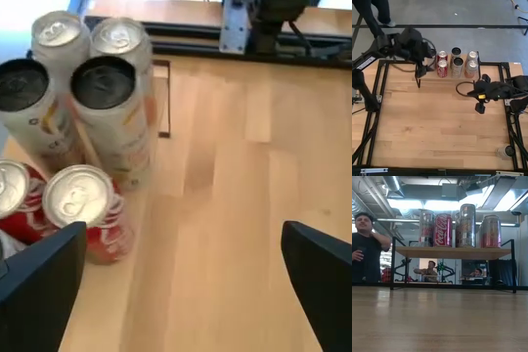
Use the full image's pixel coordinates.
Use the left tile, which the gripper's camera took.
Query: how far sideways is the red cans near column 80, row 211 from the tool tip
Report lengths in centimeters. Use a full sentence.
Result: The arm's lateral step to align the jaws with the red cans near column 80, row 211 is 6.4 centimeters to the left.
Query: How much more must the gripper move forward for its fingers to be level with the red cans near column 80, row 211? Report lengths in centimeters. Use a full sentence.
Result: Projected onto the approach axis, the distance from the fingertips to the red cans near column 80, row 211 comes to 11.8 centimeters.
